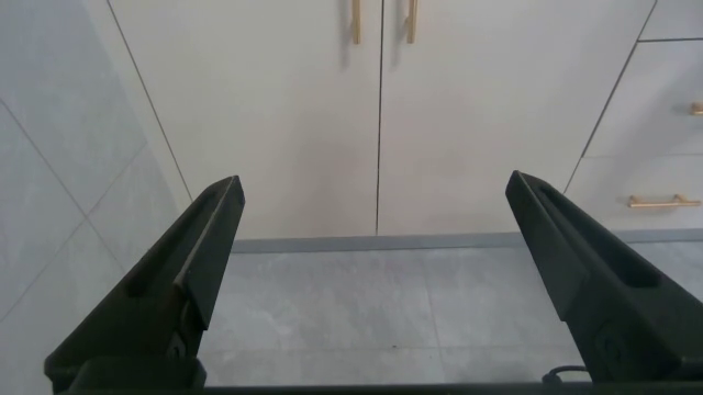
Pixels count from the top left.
- Could you figure out which of the double cabinet doors at pixel (382, 110) and the point at (427, 272) is farther away?
[A] the point at (427, 272) [B] the double cabinet doors at pixel (382, 110)
- A
- i need the depth for the point at (49, 170)
[A] 116 cm [B] 73 cm [C] 183 cm [D] 46 cm
- D
- What distance separates the point at (687, 136) from the camera?
[A] 101 cm [B] 48 cm [C] 69 cm [D] 33 cm
- C
